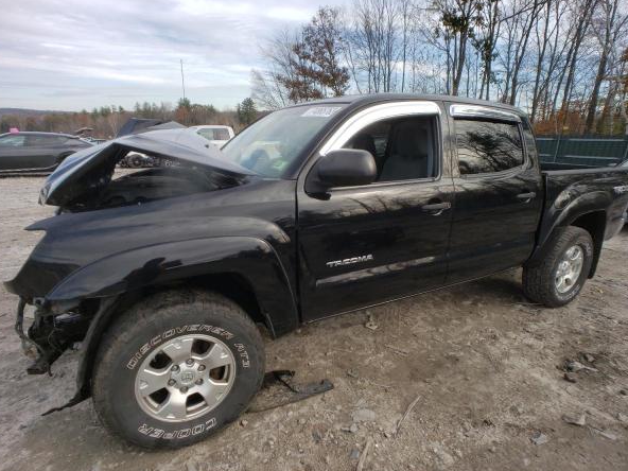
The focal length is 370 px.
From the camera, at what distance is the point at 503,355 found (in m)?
2.75

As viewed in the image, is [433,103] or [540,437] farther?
[433,103]

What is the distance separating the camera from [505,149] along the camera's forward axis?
2989 millimetres

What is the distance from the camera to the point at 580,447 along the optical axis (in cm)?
194

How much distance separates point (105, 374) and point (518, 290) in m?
3.78

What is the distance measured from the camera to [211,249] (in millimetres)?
1817

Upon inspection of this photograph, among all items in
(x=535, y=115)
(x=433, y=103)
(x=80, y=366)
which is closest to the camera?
(x=80, y=366)

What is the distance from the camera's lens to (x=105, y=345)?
68.6 inches

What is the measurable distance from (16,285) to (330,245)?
5.13ft

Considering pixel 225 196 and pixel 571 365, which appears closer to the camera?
pixel 225 196

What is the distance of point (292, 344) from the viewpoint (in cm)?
293

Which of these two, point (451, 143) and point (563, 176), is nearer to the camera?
point (451, 143)

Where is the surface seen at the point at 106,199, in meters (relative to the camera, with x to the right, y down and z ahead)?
(-1.17, -0.20, 2.13)

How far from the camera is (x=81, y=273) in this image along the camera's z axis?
165cm

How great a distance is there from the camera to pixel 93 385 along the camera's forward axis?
1.74 meters

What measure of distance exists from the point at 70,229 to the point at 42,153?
12638 mm

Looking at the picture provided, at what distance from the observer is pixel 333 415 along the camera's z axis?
220 centimetres

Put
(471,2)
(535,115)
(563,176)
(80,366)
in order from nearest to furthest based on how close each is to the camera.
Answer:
(80,366), (563,176), (471,2), (535,115)

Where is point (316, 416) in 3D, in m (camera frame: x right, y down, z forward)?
(0.02, 1.08, 2.19)

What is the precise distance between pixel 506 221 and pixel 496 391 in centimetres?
130

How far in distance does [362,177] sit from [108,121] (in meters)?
78.2

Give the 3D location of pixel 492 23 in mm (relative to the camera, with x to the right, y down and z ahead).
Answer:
(8108, -9580, 16607)

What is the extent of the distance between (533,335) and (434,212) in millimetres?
1512
